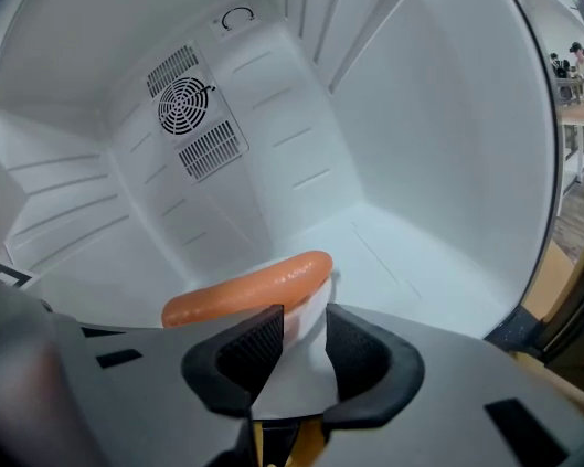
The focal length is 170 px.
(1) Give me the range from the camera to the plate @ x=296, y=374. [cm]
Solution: 9
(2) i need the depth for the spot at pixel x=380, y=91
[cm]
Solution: 8
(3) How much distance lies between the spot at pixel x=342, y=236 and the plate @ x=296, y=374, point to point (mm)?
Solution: 148
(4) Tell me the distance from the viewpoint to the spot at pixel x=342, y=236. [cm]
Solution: 19
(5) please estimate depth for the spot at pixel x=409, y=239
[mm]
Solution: 130
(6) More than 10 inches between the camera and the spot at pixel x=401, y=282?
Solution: no
